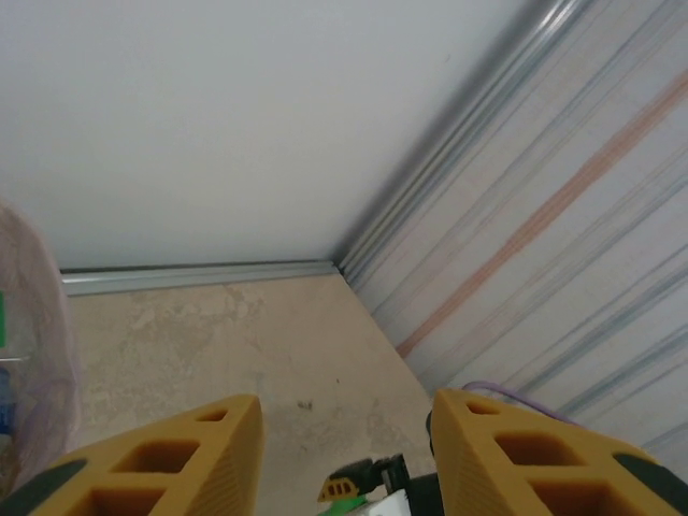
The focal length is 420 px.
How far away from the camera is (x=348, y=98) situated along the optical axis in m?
0.747

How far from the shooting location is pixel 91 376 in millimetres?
528

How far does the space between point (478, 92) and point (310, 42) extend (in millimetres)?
420

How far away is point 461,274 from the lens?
0.921 meters

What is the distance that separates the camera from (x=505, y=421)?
0.241 ft

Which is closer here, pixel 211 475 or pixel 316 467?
pixel 211 475

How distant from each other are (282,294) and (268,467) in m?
0.360

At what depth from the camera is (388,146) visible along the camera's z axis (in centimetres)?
92.2

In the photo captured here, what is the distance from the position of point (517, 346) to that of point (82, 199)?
2.695 feet

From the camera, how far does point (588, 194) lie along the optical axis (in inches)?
30.14

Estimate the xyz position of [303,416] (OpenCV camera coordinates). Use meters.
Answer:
(-0.058, 0.260, 0.674)

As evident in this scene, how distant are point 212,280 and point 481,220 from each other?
0.563m

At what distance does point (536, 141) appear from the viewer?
0.817 metres

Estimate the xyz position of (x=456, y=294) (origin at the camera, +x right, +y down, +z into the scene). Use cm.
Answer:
(25.9, 8.6, 93.1)

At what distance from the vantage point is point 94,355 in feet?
1.801

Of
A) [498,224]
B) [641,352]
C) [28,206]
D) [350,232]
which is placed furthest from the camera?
[350,232]

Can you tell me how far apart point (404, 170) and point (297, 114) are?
369mm

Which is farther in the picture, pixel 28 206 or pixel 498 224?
pixel 498 224

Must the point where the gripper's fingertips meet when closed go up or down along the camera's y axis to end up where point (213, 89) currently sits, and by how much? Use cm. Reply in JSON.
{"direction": "up", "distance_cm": 26.8}

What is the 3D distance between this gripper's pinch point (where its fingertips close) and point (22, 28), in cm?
53.4

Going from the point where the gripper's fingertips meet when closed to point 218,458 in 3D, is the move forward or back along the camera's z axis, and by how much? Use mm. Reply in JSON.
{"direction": "back", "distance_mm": 29}

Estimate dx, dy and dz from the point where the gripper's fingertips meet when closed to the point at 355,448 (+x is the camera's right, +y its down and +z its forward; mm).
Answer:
(25, 284, 592)

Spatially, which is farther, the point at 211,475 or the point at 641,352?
the point at 641,352

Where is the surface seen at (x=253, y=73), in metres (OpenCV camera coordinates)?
(-0.126, -0.263, 0.605)

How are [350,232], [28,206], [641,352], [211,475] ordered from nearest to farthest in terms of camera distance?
[211,475] < [28,206] < [641,352] < [350,232]

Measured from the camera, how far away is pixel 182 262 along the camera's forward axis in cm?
83.3

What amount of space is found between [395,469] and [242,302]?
0.440m
